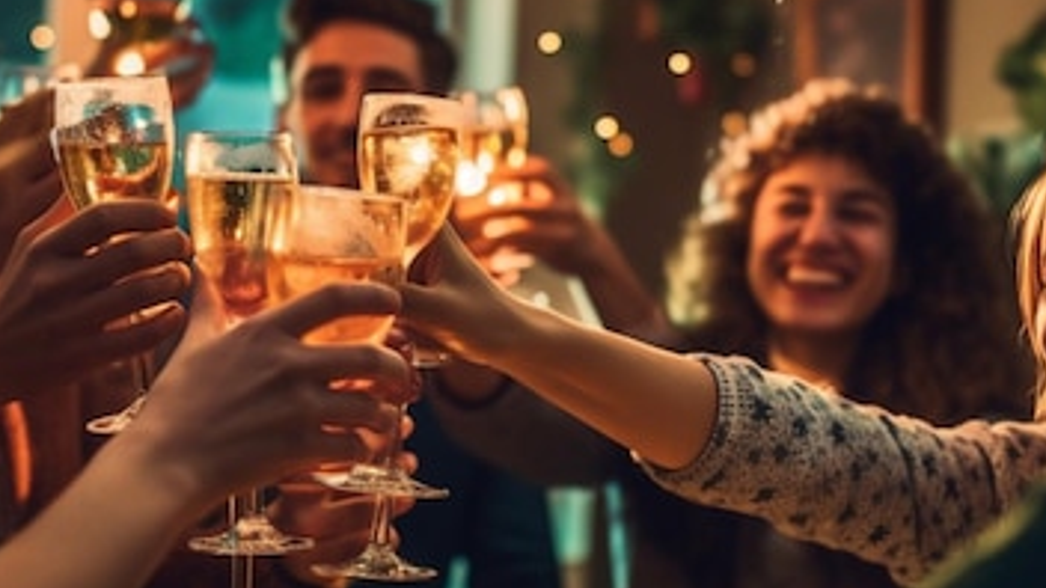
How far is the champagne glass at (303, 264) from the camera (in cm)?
125.0
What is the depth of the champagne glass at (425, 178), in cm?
144.6
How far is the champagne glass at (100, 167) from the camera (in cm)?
135.4
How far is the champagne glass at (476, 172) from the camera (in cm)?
222.9
